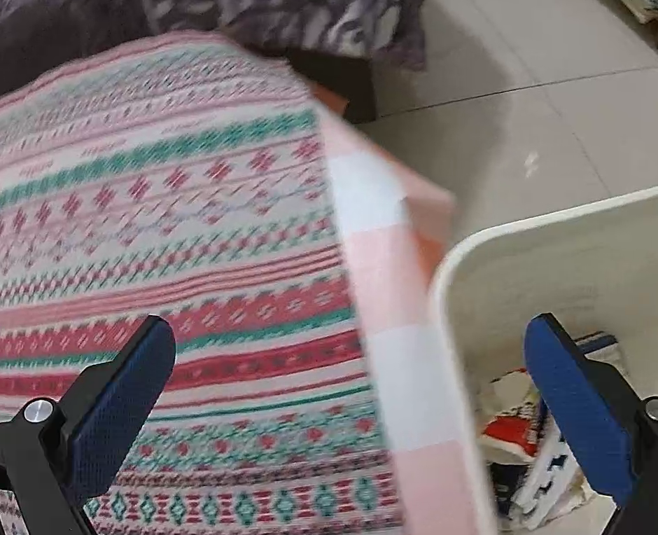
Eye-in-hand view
Work out how far point 605,21 is from the camera's viewpoint. Report lengths in inches. No need to be exact.
Roughly 25 inches
Is point 341,197 or point 472,456 the nearer one?
Point 472,456
Please determine whether point 409,484 is closer to the camera than point 327,290. Return a boolean.
True
Please report how much more distance separates the camera from point 521,157 than from point 54,300. Report lengths in inches. No need to be exact.
Roughly 12 inches
what is distance between point 327,290 and point 409,484
Report lengths in inches. No need to be exact.
Roughly 4 inches
